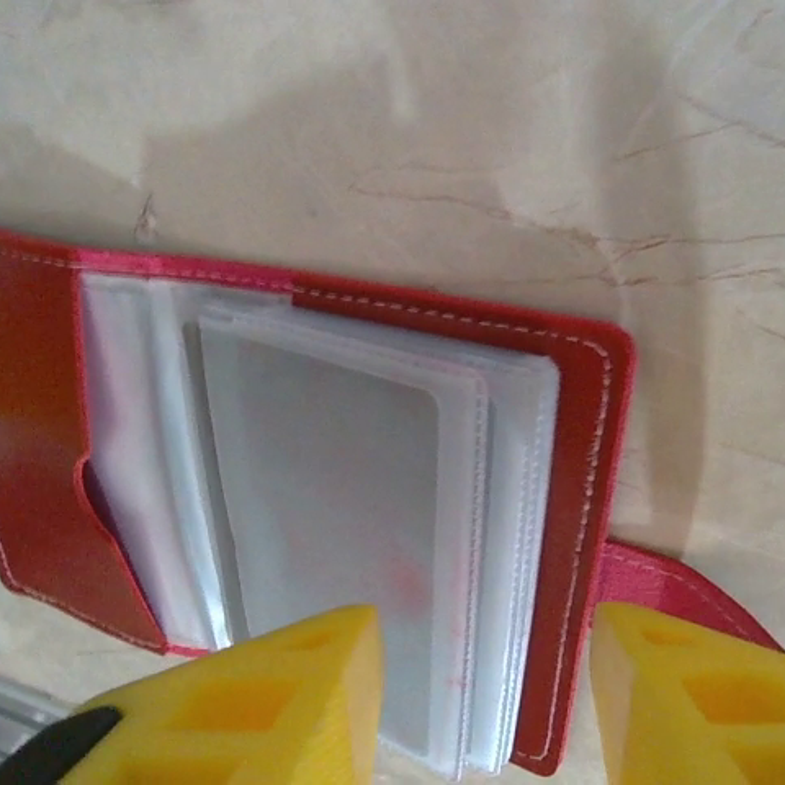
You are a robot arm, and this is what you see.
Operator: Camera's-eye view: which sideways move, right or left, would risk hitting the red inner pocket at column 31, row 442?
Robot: Left
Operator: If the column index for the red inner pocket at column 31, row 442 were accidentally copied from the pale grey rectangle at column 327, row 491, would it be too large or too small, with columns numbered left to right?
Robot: Too large
